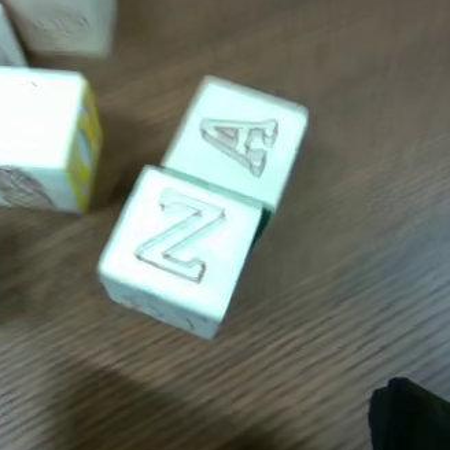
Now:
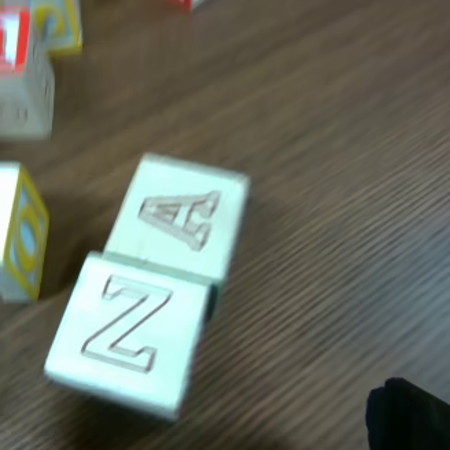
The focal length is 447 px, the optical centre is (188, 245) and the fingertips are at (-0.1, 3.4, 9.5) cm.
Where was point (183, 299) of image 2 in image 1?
[235, 219]
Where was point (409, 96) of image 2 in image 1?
out of view
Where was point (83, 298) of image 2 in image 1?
[139, 205]
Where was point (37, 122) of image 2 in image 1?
[98, 40]
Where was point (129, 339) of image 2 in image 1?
[181, 249]
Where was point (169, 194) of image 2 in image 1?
[228, 117]
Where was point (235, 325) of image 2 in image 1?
[275, 258]
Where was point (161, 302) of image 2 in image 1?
[213, 219]
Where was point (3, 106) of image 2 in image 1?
[66, 18]
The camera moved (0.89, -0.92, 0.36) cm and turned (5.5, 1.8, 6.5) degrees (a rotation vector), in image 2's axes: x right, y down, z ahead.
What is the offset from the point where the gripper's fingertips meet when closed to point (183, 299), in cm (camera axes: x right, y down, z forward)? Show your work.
Match in image 1: (235, 219)
Lens distortion: small
Without the rotation = (235, 219) rotated by (-5.5, -1.8, -6.5) degrees = (220, 258)
Shift in y = 258 − 299 = -41 px
Pixels from centre = 258 − 245 = 13 px
Depth = (focal length × move down − pixels from centre × move ahead) ÷ shift = (447 × (-0.92) − 13 × 0.36) ÷ (-41) = (-411.24 − 4.68) ÷ (-41) = -415.92 ÷ (-41) = 10.1 cm
Right of the camera = (x − centre x) × depth ÷ focal length = (183 − 188) × 10.1 ÷ 447 = -0.1 cm
Down from the camera = (y − centre y) × depth ÷ focal length = (299 − 245) × 10.1 ÷ 447 = 1.2 cm
From the fingertips = (right, down, depth) − fingertips = (-0.1, 1.2, 10.1) − (-0.1, 3.4, 9.5) = (0.0, -2.2, 0.6) cm
Between the fingers? maybe
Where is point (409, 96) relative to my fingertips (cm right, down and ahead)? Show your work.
Match in image 1: out of view, so can't triangulate
Estimated depth ≈ 17.0 cm
Right of the camera = (x − centre x) × depth ÷ focal length = (409 − 188) × 17.0 ÷ 447 = 8.4 cm
Down from the camera = (y − centre y) × depth ÷ focal length = (96 − 245) × 17.0 ÷ 447 = -5.7 cm
From the fingertips = (right, down, depth) − fingertips = (8.4, -5.7, 17.0) − (-0.1, 3.4, 9.5) = (8.5, -9.1, 7.5) cm
Between the fingers? no
